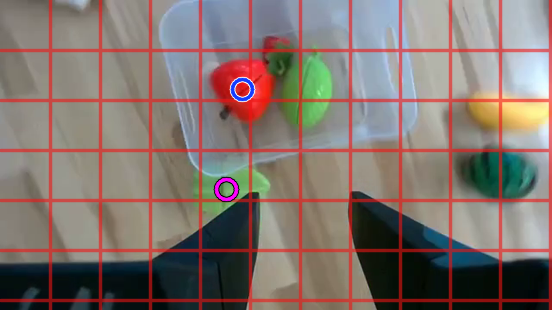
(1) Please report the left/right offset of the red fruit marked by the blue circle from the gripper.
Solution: 45 mm to the left, roughly.
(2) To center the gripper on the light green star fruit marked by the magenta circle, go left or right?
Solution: It's left for the light green star fruit marked by the magenta circle.
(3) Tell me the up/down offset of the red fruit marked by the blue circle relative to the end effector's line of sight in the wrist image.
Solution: A correction of 24 mm up.
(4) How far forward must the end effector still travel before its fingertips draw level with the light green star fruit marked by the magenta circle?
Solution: 155 mm or so.
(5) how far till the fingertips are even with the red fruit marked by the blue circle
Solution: Still 167 mm.
